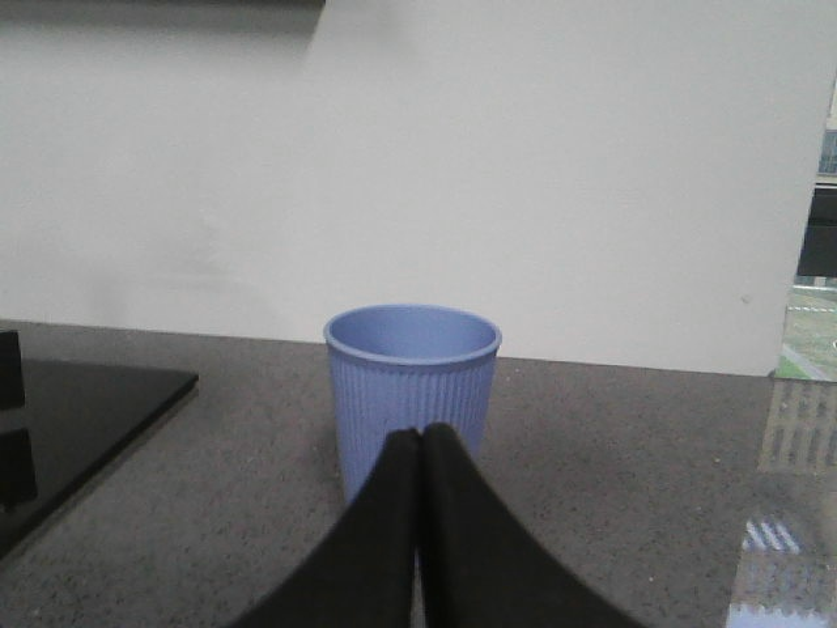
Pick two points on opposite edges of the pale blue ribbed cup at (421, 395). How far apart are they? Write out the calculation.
Physical span ~ 6.9 cm
Opposite edges: (336, 406), (489, 387)
Apparent span = sqrt((489 - 336)**2 + (406 - 387)**2) = 154 px
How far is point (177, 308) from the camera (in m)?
0.594
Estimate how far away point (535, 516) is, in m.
0.343
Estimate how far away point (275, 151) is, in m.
0.548
